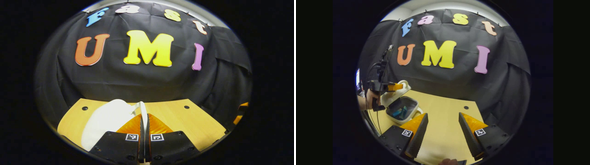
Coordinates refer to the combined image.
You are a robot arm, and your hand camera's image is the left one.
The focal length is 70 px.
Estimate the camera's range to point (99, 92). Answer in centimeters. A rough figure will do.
46 centimeters.
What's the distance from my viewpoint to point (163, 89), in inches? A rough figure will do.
22 inches.
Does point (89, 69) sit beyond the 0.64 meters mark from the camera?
No.
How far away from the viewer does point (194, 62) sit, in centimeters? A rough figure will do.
53 centimeters.
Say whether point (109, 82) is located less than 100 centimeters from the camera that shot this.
Yes.
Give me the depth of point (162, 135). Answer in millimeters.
60 millimeters.
